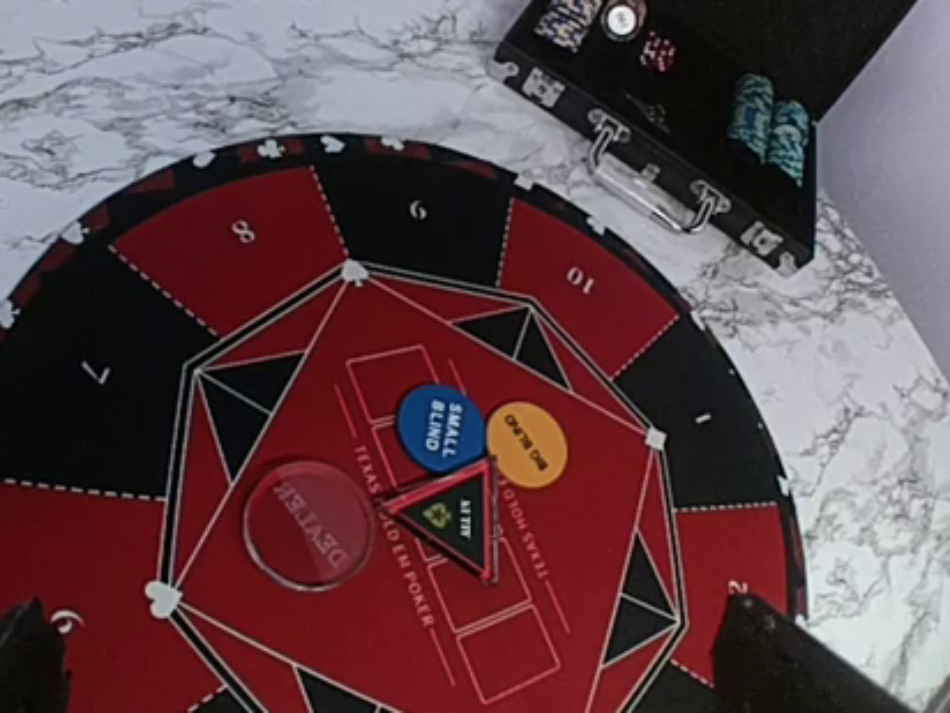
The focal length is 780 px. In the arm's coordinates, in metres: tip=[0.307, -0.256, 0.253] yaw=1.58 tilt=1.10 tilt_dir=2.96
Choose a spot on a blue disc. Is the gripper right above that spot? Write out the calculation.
Blue disc: pixel (443, 430)
Spot straight below the gripper: (188, 708)
Error right in the image ≈ 0.117 m
Error up in the image ≈ 0.144 m
Image right, in the arm's axes = (cos(yaw), sin(yaw)) = (cos(1.58), sin(1.58)) = (-0.009, 1.000)
Image up, in the arm's axes = (-sin(yaw), cos(yaw)) = (-1.000, -0.009)
Move = error right × image right + error up × image up = 0.117 × (-0.009, 1.000) + 0.144 × (-1.000, -0.009) = (-0.145, 0.116) m
New position = tip + move = (0.307, -0.256) + (-0.145, 0.116) = (0.162, -0.140) m
Distance to move = √((-0.145)² + 0.116²) = 0.186 m
Lined up (within 0.02 m)? 0.186 ≥ 0.02, so no
